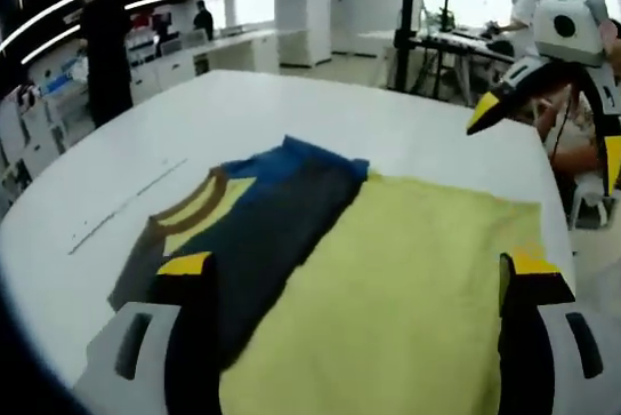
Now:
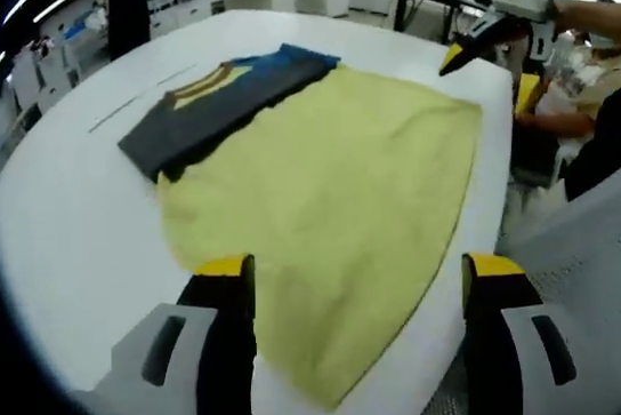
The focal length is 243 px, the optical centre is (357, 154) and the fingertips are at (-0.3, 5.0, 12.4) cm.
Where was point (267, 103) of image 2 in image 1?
[297, 260]
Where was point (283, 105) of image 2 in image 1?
[316, 257]
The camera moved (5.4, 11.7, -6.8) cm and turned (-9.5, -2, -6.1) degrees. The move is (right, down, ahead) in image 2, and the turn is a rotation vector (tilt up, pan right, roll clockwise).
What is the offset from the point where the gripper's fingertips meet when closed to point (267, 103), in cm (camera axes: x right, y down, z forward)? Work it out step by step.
Same point in image 1: (297, 260)
Lens distortion: too large to triangulate
Depth: about 28.3 cm
Right of the camera: about -11.1 cm
Down from the camera: about -6.3 cm
Offset = (right, down, depth) - fingertips = (-11.1, -6.3, 28.3) - (-0.3, 5.0, 12.4) = (-10.8, -11.3, 15.9) cm
Is that point where the fingertips would close? no
